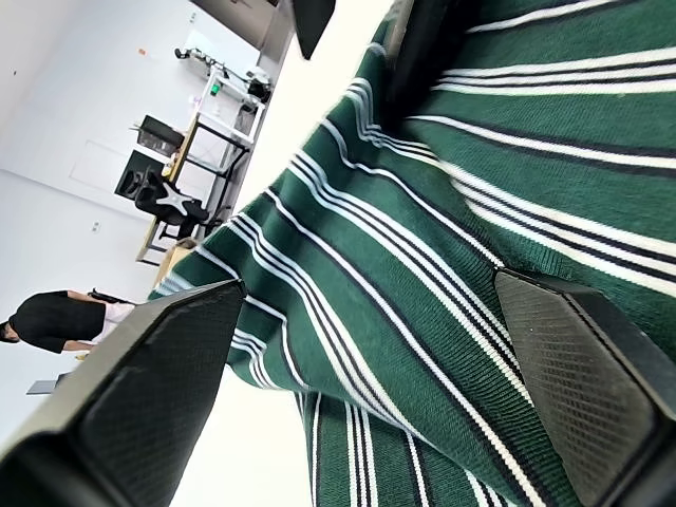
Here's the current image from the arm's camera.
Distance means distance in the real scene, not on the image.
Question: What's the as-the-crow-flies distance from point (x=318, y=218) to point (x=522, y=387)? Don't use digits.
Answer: eleven centimetres

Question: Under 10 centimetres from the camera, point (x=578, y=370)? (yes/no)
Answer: yes

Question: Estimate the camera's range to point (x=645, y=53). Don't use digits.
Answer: nine centimetres

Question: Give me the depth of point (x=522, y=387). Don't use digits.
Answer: nine centimetres

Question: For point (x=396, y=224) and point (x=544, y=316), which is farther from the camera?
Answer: point (x=396, y=224)

